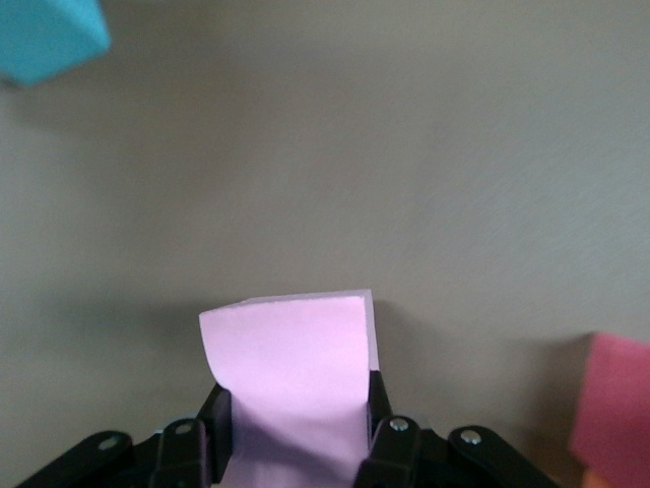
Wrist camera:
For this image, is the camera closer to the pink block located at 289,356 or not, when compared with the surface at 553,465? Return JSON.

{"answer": true}

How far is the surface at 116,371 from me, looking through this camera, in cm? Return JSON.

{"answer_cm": 23.2}

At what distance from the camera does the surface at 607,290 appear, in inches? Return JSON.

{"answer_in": 7.8}

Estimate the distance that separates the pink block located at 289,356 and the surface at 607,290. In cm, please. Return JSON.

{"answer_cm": 17.0}

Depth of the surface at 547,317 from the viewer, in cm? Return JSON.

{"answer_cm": 20.2}

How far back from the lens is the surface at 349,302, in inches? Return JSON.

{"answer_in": 5.2}

